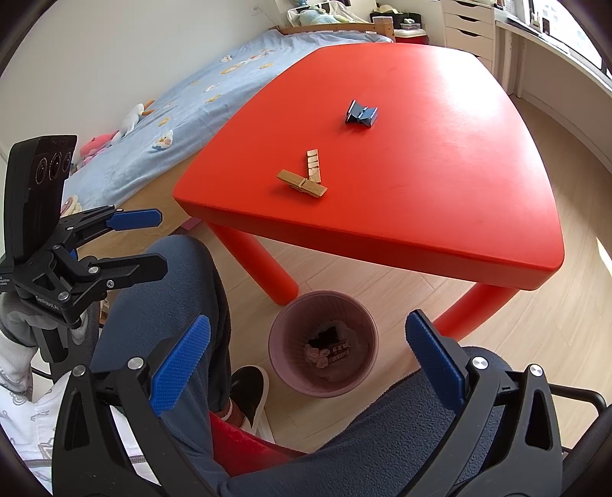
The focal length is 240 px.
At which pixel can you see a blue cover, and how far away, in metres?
(184, 107), 0.831 metres

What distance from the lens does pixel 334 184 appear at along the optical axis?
23.0cm

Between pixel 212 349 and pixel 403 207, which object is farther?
pixel 212 349

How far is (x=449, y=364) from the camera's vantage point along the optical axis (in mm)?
66

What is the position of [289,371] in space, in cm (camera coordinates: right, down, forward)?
(-3.4, 25.0, 43.4)

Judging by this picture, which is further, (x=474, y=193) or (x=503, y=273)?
(x=474, y=193)

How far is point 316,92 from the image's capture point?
0.363 m

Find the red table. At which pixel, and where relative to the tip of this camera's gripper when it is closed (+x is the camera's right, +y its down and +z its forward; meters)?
[440, 184], offset (0.129, -0.099, 0.067)

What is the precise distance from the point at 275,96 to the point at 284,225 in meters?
0.331

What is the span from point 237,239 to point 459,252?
0.373m

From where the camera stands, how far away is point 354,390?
51.9 cm

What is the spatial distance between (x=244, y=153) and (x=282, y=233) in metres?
0.148

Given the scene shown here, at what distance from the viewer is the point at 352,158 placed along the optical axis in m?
0.244

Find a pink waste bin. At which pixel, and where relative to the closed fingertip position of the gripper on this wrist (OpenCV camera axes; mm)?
(323,344), offset (45, 215, 452)

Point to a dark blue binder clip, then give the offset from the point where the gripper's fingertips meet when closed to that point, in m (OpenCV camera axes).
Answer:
[362, 114], offset (0.072, -0.213, 0.138)

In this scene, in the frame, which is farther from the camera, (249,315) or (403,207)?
(249,315)

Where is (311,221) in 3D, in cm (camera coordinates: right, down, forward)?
(0.5, -2.4, 21.4)

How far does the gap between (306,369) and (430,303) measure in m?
0.374

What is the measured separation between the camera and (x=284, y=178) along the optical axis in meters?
0.240

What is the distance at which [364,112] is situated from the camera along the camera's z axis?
268 millimetres

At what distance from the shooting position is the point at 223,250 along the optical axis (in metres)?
0.876
